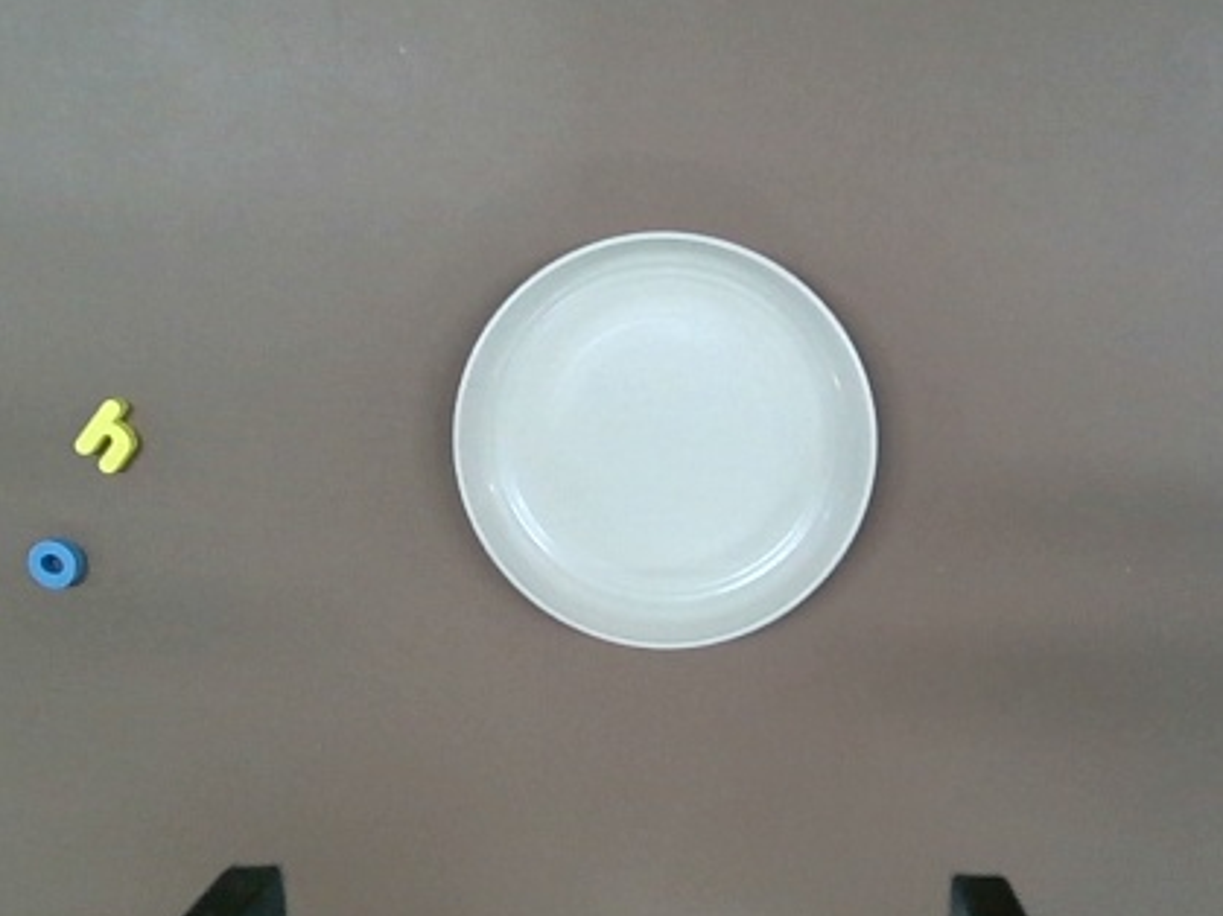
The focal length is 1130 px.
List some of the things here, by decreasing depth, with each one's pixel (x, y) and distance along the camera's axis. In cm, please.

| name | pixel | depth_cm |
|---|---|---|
| blue ring | [53, 564] | 57.4 |
| white plate | [661, 439] | 54.9 |

